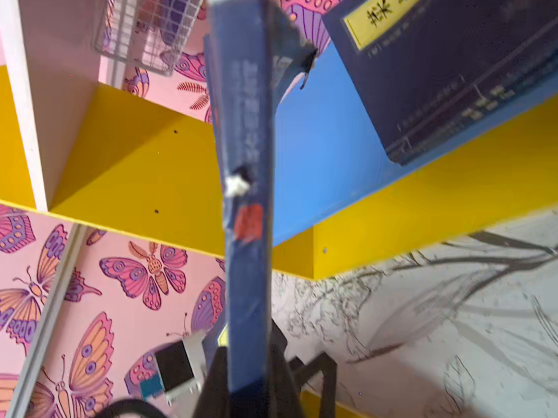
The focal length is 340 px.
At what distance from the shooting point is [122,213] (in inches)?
16.95

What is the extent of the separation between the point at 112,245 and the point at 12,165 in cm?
42.4

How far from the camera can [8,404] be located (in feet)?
2.064

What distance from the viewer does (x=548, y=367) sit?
0.290 metres

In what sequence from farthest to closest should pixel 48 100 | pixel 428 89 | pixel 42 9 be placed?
pixel 48 100, pixel 428 89, pixel 42 9

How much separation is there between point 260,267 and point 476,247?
1.144ft

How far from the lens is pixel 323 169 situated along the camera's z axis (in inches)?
13.84

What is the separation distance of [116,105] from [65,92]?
0.191 m

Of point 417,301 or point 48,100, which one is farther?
point 417,301

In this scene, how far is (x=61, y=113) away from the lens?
300 mm

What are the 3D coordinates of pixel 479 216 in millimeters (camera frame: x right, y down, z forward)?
(188, 4, 346)

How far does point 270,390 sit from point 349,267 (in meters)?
0.424

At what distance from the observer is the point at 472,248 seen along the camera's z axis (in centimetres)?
35.7

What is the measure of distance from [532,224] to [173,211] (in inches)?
15.57

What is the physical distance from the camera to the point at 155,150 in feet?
1.586

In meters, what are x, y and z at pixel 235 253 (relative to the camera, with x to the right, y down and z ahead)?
(-0.008, 0.007, 0.063)

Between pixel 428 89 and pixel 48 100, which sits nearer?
pixel 428 89

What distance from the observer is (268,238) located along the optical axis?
0.208 feet

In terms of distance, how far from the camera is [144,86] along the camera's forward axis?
2.134 feet

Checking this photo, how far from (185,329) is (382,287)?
541 millimetres

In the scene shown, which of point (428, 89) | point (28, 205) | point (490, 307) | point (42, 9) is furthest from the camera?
point (28, 205)

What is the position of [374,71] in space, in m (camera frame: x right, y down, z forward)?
(0.070, -0.097, 0.251)
